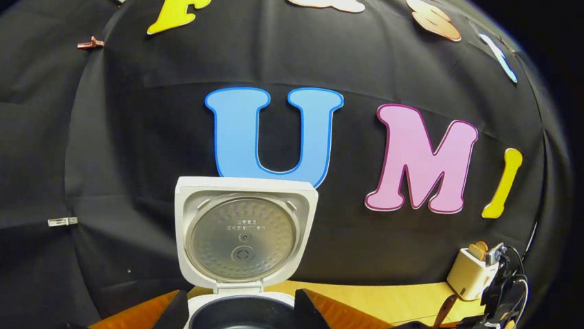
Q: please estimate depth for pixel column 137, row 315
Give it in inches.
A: approx. 2.8 inches
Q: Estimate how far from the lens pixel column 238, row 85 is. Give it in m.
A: approx. 0.522 meters
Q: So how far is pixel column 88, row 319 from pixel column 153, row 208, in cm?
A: approx. 55.7 centimeters
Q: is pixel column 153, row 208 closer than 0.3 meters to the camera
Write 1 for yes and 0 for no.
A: 0
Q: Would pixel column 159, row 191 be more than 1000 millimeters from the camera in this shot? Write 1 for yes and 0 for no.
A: 0
